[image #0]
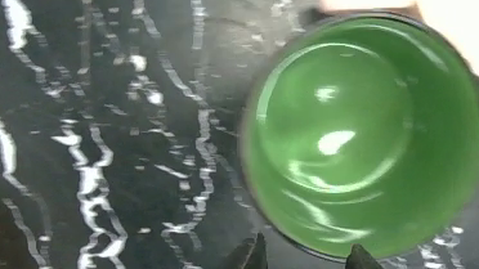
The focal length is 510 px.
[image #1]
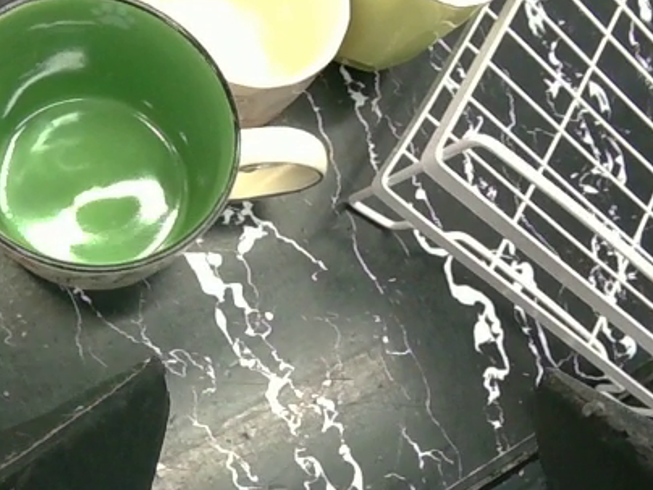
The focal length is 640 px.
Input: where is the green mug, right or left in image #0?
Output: Right
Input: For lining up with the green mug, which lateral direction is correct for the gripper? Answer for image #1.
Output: Left
